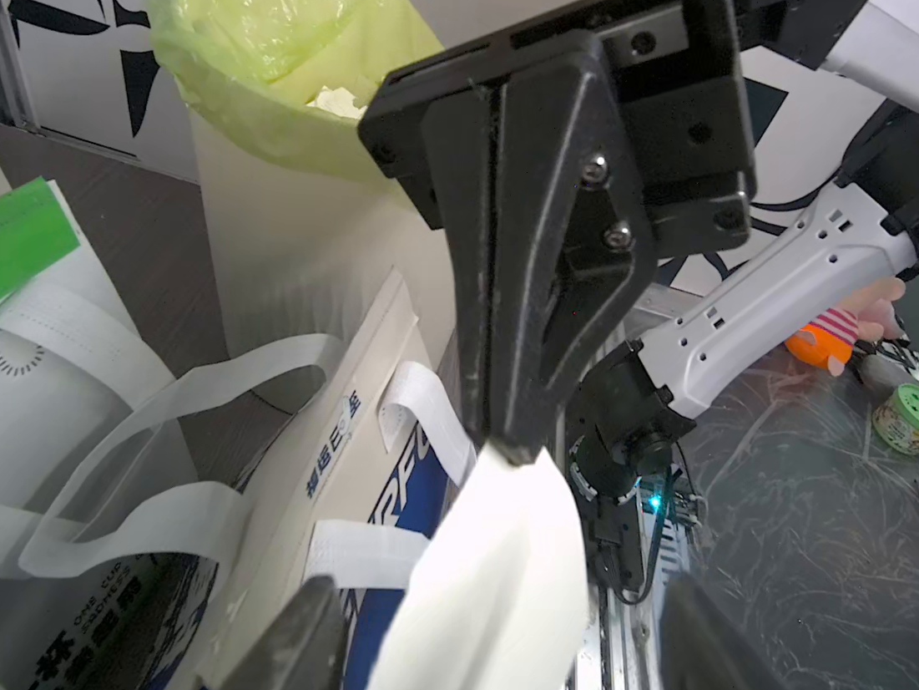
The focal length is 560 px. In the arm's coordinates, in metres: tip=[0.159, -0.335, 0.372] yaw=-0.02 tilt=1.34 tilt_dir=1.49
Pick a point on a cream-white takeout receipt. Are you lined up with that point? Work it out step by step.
Cream-white takeout receipt: pixel (480, 615)
Going straight down, the gripper lands at: (488, 611)
Offset right in the image ≈ -0.001 m
Offset up in the image ≈ 0.000 m
Image right, in the arm's axes = (cos(yaw), sin(yaw)) = (cos(-0.02), sin(-0.02)) = (1.000, -0.020)
Image up, in the arm's axes = (-sin(yaw), cos(yaw)) = (0.020, 1.000)
Move = offset right × image right + offset up × image up = -0.001 × (1.000, -0.020) + 0.000 × (0.020, 1.000) = (-0.001, 0.000) m
Goal = tip + move = (0.159, -0.335) + (-0.001, 0.000) = (0.158, -0.335) m
Distance to move = √((-0.001)² + 0.000²) = 0.001 m
Lined up (within 0.02 m)? 0.001 < 0.02, so yes
